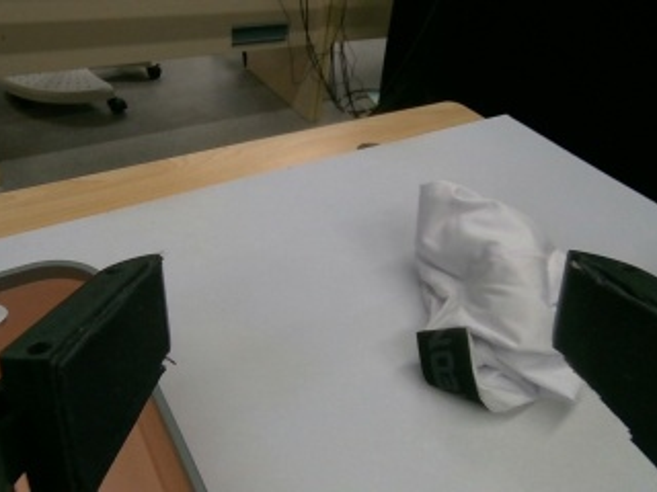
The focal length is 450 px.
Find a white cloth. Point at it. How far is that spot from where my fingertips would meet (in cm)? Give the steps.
Where the fingertips would meet: pixel (352, 271), depth ≈ 11.2 cm
White cloth: pixel (491, 265), depth ≈ 33.1 cm
Forward = object depth − fingertip depth = 33.1 − 11.2 = 21.9 cm
Right of the fingertips ≈ 12.4 cm
Down from the fingertips ≈ 0.8 cm
Distance = √(forward² + right² + down²) = √(21.9² + 12.4² + 0.8²) = 25.2 cm
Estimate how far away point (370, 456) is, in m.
0.281
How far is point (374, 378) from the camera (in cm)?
32.3
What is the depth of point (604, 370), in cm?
8.0
